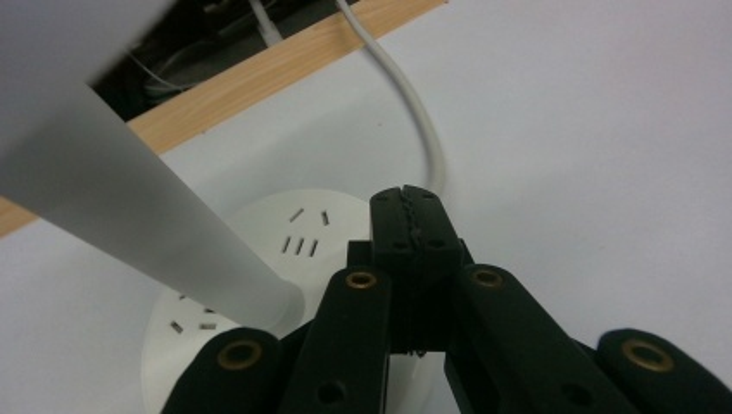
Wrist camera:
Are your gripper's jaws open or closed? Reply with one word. Closed
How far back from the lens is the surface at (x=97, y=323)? 0.200 m
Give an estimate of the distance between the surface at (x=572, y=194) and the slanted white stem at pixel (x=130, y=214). 0.170 m
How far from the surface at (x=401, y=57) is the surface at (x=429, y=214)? 0.190 m
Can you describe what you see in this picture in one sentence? My black gripper is over a white surface, in front of a round white base with power sockets and a thick white post, with a pale cable running toward a wooden edge.
